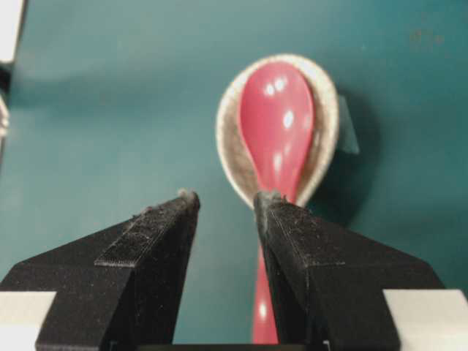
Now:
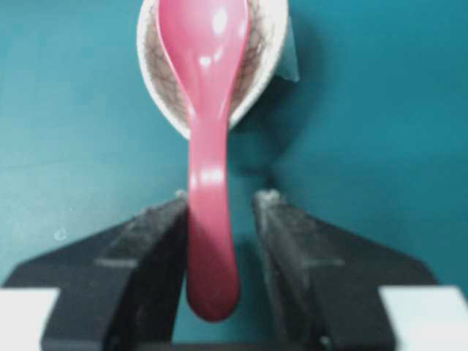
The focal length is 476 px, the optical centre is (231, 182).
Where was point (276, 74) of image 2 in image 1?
[337, 150]
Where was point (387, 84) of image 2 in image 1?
[441, 143]
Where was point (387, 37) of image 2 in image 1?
[435, 100]
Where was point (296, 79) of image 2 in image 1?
[357, 150]
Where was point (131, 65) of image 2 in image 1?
[215, 158]
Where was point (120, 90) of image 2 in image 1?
[209, 181]
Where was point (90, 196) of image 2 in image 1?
[196, 274]
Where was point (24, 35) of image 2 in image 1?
[129, 145]
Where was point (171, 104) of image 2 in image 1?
[251, 192]
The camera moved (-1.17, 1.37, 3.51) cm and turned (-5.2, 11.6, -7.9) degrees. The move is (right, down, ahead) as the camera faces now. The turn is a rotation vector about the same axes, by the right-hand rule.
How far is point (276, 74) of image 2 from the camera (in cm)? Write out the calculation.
Match in image 1: (337, 150)
Lens distortion: small
Corrected for the turn = (337, 150) rotated by (5.2, -11.6, 7.9) degrees = (246, 116)
Disparity in y = 116 − 74 = 42 px
Pixels from centre = 116 − 182 = -66 px
Depth = (focal length × move down − pixels from centre × move ahead) / disparity = (476 × 1.37 − (-66) × 3.51) / 42 = (652.12 − (-231.66)) / 42 = 883.78 / 42 = 21.0 cm
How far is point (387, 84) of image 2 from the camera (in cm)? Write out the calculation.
Match in image 1: (441, 143)
Lens distortion: small
Corrected for the turn = (441, 143) rotated by (5.2, -11.6, 7.9) degrees = (341, 124)
Disparity in x = 341 − 387 = -46 px
Pixels from centre = 341 − 231 = 110 px
Depth = (focal length × move right − pixels from centre × move ahead) / disparity = (476 × (-1.17) − 110 × 3.51) / (-46) = (-556.92 − 386.1) / (-46) = -943.02 / (-46) = 20.5 cm
